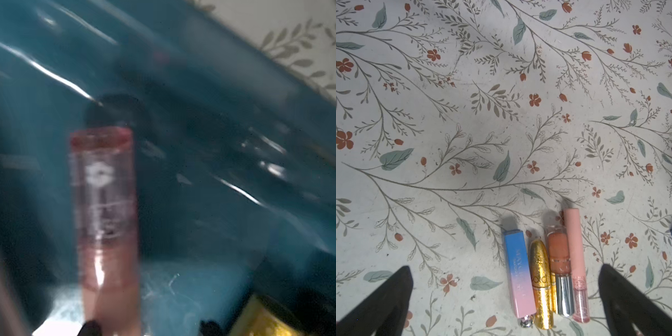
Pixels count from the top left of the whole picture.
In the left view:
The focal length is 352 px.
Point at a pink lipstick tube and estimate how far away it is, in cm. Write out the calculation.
Position in the image: (102, 204)
Edges: (81, 297), (140, 293)
Apparent size = √((140 − 81)² + (297 − 293)²) = 59 px
True size ≈ 1.5 cm
Depth = focal length × true size / apparent size = 352 × 1.5 / 59 = 8.9 cm
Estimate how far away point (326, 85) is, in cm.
11.2
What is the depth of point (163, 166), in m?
0.103
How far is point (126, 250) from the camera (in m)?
0.089
